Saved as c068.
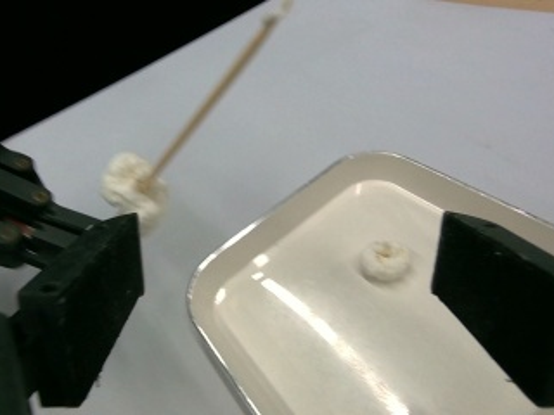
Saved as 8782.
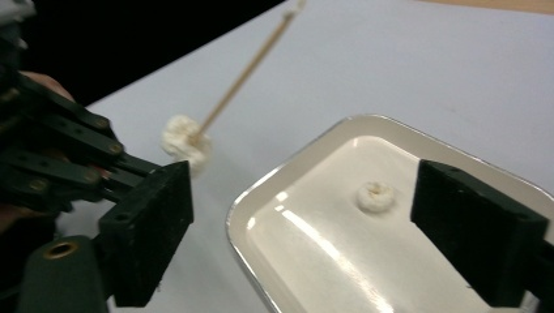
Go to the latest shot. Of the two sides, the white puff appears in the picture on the right.
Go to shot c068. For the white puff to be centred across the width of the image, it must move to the left.
